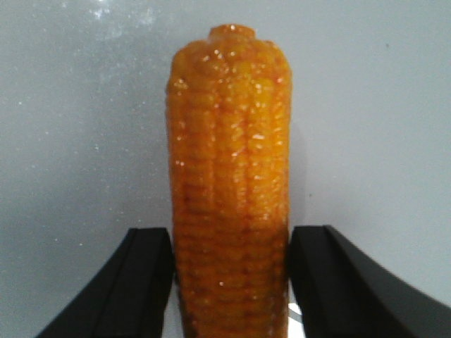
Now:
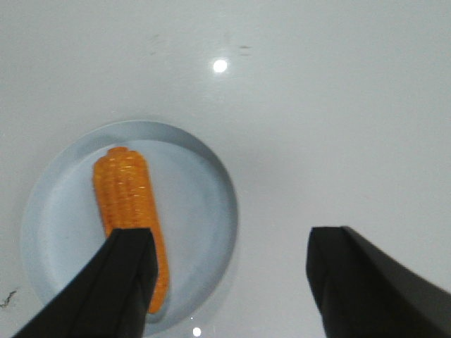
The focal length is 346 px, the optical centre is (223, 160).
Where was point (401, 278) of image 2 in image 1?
on the gripper
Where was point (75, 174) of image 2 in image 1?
out of view
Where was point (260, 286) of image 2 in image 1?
out of view
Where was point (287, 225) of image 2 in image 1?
out of view
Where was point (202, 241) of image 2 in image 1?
out of view
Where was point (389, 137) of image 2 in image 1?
out of view
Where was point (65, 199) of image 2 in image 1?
out of view
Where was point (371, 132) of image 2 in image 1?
out of view
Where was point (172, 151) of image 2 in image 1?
out of view
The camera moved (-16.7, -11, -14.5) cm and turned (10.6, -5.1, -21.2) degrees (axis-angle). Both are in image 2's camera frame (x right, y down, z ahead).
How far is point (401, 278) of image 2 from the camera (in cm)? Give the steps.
Same point in image 1: it moves with the camera, so can't triangulate
Depth by eye ≈ 8.1 cm
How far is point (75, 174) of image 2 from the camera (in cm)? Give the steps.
Same point in image 1: out of view, so can't triangulate
Depth by eye ≈ 31.7 cm
